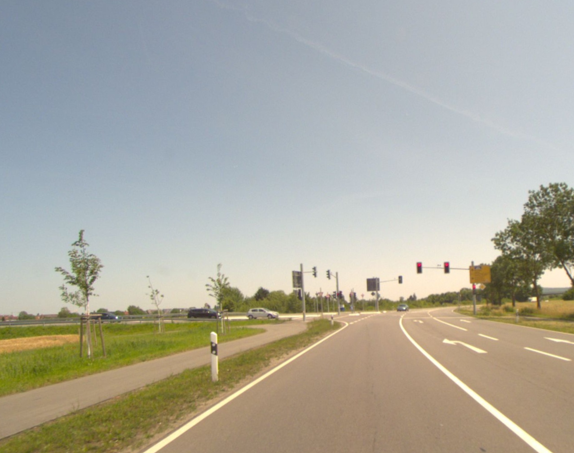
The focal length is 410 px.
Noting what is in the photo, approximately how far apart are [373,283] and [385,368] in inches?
2414

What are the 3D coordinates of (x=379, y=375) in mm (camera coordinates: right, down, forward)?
(2122, 3379, 8731)

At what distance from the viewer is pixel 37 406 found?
900cm

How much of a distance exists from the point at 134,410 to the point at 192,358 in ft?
30.2

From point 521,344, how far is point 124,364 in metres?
14.4

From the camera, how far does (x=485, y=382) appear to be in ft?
23.6

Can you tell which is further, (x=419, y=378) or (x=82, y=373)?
(x=82, y=373)

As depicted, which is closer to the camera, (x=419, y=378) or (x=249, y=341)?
(x=419, y=378)

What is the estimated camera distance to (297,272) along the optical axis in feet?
141

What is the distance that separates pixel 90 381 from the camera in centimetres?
1223

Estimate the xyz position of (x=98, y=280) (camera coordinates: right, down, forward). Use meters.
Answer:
(-6.81, 2.21, 16.82)

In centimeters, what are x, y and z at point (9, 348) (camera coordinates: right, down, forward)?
(-1604, 751, 2683)

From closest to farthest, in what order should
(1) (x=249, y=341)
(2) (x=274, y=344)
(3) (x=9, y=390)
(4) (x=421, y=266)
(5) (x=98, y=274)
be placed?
(3) (x=9, y=390) → (5) (x=98, y=274) → (2) (x=274, y=344) → (1) (x=249, y=341) → (4) (x=421, y=266)

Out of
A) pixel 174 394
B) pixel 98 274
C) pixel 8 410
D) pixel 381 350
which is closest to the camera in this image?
pixel 174 394

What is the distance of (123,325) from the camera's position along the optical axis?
169ft

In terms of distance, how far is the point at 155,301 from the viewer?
36.5 meters

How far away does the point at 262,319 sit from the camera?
47860mm

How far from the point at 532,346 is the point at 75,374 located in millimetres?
15058

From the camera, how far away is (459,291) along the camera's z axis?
63.4 m

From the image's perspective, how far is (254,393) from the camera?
7.72 metres

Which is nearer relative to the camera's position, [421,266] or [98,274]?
[98,274]

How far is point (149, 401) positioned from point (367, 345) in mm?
9604

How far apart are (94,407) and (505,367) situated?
355 inches
